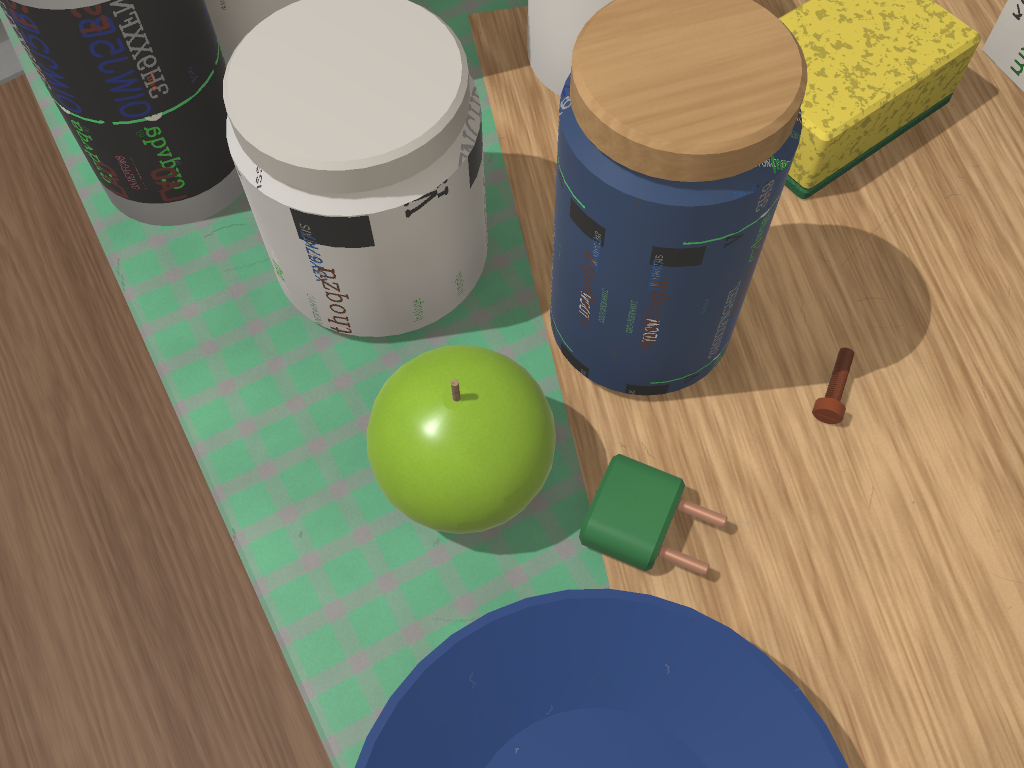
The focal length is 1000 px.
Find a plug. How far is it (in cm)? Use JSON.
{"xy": [640, 515], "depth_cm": 34.3}
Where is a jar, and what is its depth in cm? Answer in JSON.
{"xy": [668, 183], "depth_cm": 27.8}
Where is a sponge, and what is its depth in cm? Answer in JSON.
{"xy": [870, 78], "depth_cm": 41.0}
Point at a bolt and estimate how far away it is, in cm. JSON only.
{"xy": [835, 389], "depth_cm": 37.6}
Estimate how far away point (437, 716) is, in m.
0.312
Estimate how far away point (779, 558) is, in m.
0.353
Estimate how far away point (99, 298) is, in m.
1.138
